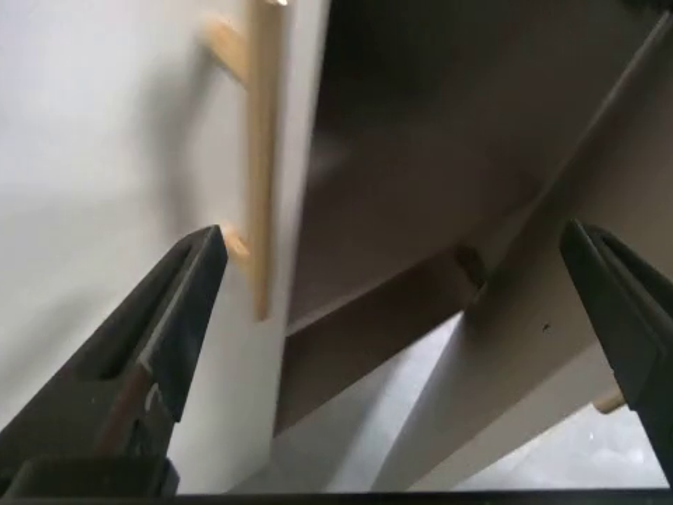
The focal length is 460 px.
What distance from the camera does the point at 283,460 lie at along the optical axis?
0.678 meters

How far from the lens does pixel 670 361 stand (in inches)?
3.08

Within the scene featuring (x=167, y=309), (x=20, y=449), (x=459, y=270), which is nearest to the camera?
(x=20, y=449)

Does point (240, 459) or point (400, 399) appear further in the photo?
point (400, 399)

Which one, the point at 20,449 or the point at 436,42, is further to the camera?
the point at 436,42

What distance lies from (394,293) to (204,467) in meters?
0.377

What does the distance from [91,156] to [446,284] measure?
0.658 metres

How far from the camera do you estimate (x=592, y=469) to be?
75.5 centimetres

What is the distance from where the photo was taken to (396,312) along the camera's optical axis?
0.716 meters

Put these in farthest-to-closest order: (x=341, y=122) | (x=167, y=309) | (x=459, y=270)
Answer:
(x=459, y=270) > (x=341, y=122) > (x=167, y=309)

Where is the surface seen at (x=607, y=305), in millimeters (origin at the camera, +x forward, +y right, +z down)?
(102, 62, 12)

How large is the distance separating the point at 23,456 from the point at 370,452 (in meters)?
0.715

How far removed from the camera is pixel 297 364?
24.90 inches

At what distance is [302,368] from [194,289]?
1.785 ft

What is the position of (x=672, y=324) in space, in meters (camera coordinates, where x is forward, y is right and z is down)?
(0.082, 0.063, 0.014)

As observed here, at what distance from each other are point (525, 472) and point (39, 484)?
2.664 ft

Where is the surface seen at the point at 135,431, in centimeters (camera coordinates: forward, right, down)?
(7.8, -3.4, 3.0)

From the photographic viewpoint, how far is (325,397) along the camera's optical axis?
2.016ft

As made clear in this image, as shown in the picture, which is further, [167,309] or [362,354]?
[362,354]

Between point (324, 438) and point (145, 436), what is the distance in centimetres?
67.8

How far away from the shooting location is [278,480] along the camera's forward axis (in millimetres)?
662

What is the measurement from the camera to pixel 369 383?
2.557 ft

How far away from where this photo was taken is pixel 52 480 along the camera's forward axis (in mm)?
63
